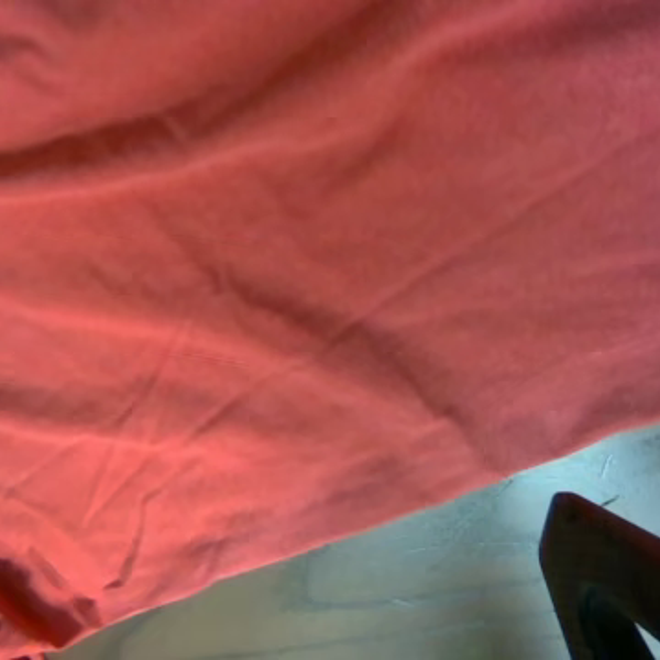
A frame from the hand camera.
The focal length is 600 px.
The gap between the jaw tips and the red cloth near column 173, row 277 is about 13.4 centimeters.
